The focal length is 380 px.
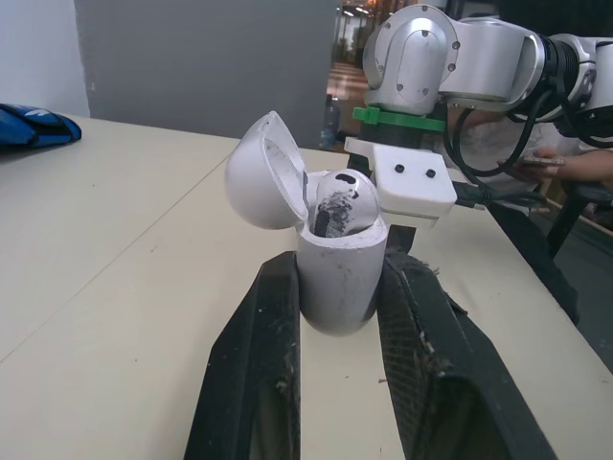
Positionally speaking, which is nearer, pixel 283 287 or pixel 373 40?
pixel 283 287

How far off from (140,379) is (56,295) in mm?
107

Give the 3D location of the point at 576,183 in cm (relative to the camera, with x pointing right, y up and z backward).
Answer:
(64.9, 11.1, -90.5)

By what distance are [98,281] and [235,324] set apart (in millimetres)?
268

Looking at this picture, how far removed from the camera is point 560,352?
0.917 ft

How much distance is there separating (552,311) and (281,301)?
13.20 inches

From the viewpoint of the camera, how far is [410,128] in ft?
0.857

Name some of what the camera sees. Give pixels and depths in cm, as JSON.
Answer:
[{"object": "open case", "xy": [335, 284], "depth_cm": 7.8}]

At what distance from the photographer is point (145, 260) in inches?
12.61

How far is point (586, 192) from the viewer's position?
894 mm

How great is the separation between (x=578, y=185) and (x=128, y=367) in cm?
103.9

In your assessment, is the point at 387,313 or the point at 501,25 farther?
the point at 501,25

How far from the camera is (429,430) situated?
0.209 feet

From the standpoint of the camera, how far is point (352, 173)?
0.269 feet

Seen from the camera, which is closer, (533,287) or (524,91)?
(524,91)

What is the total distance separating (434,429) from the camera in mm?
63

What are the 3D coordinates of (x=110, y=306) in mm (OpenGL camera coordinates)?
(-140, -55, -268)

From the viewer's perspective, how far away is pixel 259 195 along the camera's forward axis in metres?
0.075
